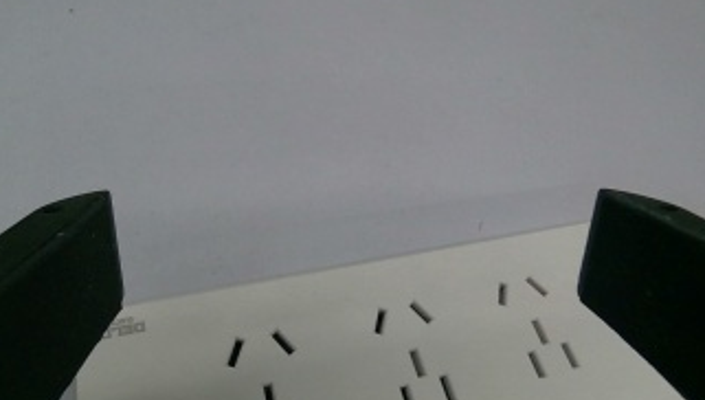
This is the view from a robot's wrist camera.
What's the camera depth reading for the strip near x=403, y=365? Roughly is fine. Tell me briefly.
I'd estimate 6 in.
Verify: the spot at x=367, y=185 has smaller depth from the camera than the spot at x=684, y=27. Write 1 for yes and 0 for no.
1
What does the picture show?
Two dark gripper fingers frame a white surface with small dark slots, against a plain grey background.
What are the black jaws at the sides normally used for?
Gripping objects
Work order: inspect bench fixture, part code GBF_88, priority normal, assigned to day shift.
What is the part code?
GBF_88
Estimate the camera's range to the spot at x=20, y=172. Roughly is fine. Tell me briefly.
7 in.
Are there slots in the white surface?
Yes, several
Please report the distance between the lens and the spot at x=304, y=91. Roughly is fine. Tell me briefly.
The camera is 9 in from the spot at x=304, y=91.
